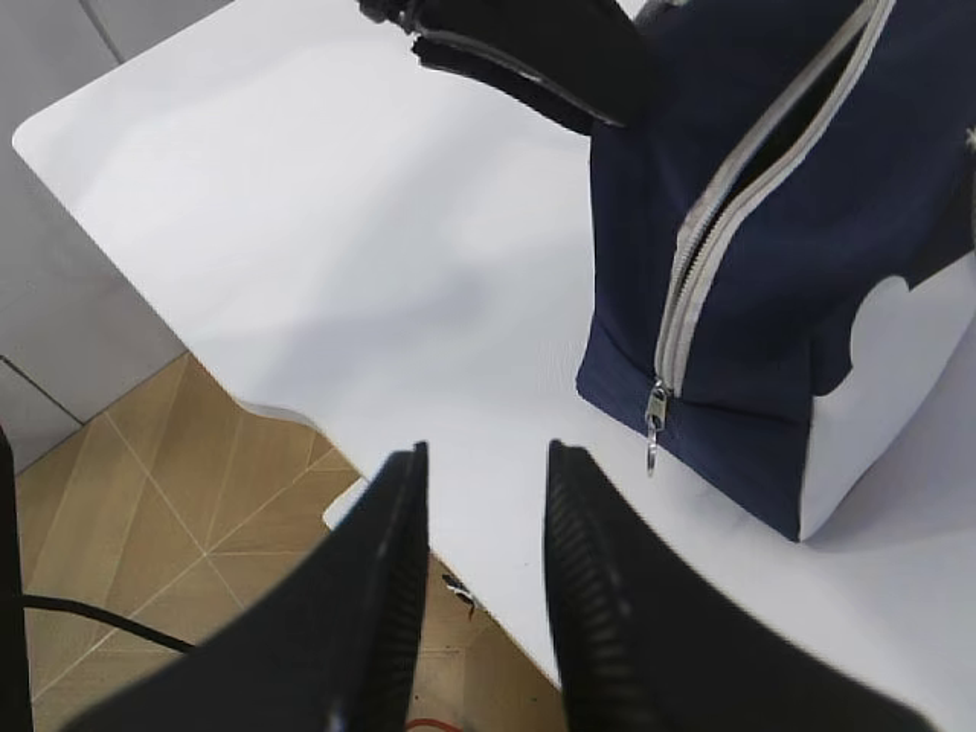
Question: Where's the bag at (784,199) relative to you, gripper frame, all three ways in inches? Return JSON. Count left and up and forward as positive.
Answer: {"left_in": -3.9, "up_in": 0.6, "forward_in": 5.3}

